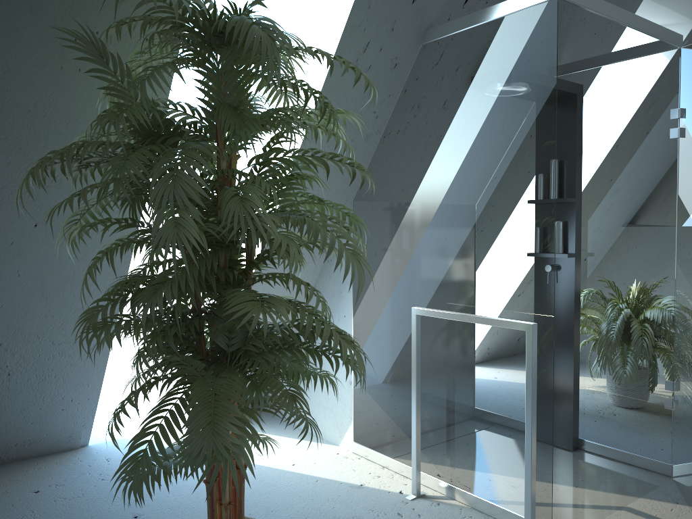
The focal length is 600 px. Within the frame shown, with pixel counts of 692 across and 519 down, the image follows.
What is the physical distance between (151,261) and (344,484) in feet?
5.24

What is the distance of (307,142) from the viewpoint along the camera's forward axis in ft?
9.15

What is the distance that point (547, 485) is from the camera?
230cm

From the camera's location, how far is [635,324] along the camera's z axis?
303cm

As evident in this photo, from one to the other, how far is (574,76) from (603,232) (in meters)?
0.86

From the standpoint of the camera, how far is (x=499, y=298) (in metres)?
2.45

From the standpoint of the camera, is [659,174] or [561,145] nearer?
[659,174]

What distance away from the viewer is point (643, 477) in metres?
2.91

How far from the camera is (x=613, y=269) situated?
3110 mm

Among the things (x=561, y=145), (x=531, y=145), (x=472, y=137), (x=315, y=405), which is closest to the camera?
(x=531, y=145)

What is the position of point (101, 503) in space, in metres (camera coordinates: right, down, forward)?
(-1.08, 1.08, 2.66)

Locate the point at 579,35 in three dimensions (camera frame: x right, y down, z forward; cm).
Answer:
(128, -123, 328)

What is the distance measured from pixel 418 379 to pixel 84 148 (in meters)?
1.71

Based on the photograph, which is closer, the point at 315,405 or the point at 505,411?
the point at 505,411

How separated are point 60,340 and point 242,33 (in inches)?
79.3

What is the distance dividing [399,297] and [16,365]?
1.81m

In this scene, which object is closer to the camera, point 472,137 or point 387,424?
point 472,137

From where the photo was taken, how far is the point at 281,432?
11.8 feet

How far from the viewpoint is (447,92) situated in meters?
2.64

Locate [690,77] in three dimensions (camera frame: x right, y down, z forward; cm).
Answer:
(151, -80, 263)

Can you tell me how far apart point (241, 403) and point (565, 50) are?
2791mm

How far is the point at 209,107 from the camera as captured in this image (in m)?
1.73

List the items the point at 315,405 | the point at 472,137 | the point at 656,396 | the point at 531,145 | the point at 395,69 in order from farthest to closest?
1. the point at 315,405
2. the point at 656,396
3. the point at 395,69
4. the point at 472,137
5. the point at 531,145
